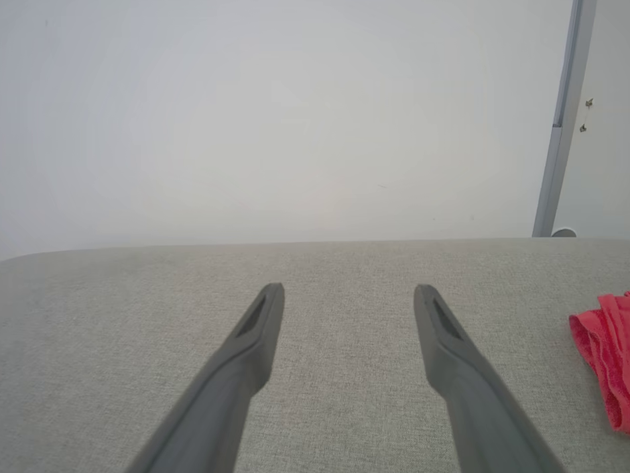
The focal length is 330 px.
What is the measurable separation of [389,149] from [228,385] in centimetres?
49.8

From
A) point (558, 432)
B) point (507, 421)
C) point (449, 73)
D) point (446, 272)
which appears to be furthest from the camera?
point (449, 73)

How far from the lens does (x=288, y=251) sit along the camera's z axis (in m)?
0.427

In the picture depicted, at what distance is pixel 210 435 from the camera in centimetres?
6.6

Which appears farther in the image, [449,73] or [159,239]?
[159,239]

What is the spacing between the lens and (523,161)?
491 millimetres

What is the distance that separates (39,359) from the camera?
1.050 feet

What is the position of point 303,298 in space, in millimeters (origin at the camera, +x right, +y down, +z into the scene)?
(-11, 62, 328)

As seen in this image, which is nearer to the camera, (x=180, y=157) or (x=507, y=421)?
(x=507, y=421)

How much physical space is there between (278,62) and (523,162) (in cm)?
40.2

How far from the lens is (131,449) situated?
226 mm

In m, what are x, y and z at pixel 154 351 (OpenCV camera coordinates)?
(-0.138, 0.101, 0.299)

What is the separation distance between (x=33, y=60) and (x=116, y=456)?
60.2cm

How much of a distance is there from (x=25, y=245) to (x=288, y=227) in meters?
0.574

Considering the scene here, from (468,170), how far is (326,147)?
0.231 m

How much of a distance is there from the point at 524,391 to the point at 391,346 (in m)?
0.095

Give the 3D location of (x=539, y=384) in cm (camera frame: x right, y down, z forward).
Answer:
(15.2, 10.1, 21.1)

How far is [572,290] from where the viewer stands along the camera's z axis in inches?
11.25

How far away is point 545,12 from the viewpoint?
1.303ft

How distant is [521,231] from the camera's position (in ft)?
1.791

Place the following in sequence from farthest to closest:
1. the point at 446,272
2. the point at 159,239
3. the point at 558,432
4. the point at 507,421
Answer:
the point at 159,239, the point at 446,272, the point at 558,432, the point at 507,421

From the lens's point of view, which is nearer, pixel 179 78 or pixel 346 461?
pixel 346 461

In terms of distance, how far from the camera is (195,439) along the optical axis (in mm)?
64
